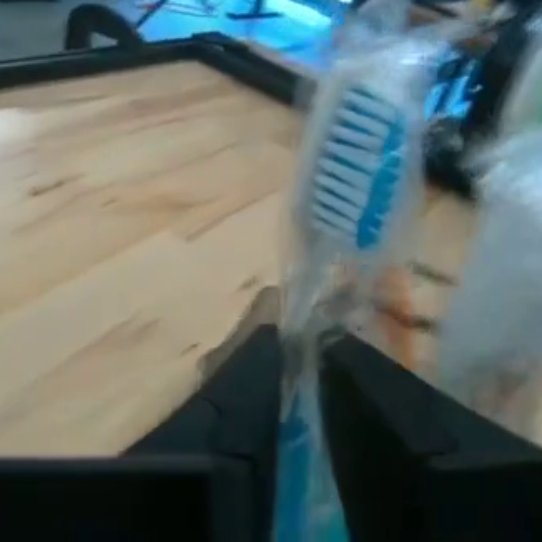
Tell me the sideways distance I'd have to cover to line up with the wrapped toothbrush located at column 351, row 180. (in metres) right by 0.010 m
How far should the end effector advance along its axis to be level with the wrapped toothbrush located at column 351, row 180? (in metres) 0.014 m
